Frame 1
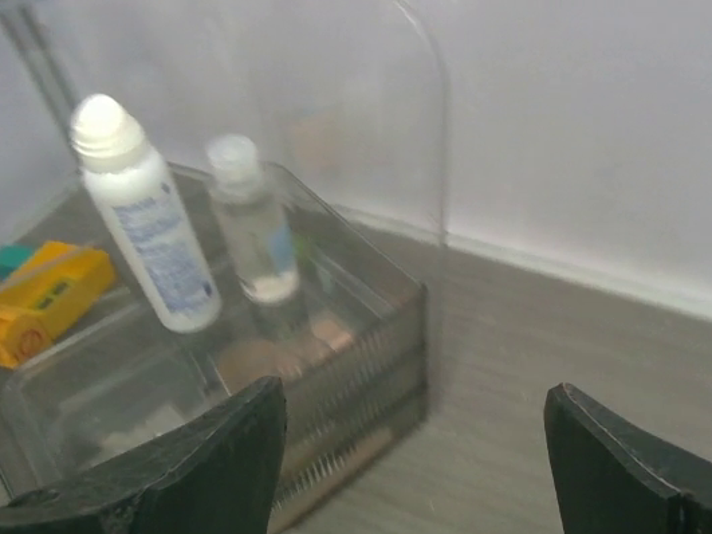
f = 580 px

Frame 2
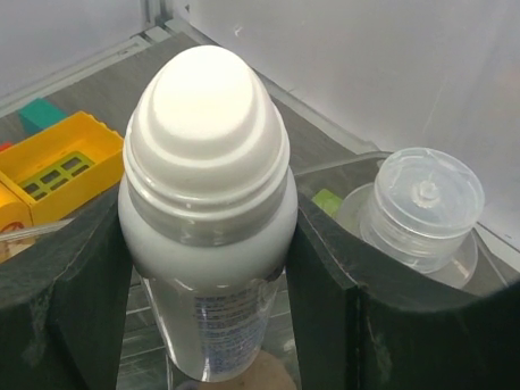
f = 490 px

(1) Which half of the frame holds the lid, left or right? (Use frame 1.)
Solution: left
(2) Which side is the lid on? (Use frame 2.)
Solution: right
